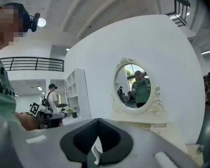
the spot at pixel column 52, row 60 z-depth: 2.80 m
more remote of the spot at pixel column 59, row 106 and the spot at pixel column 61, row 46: the spot at pixel column 61, row 46
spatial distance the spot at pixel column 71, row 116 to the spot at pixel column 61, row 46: 4.93 m
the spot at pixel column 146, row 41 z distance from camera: 0.56 m
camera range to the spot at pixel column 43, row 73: 2.16 m
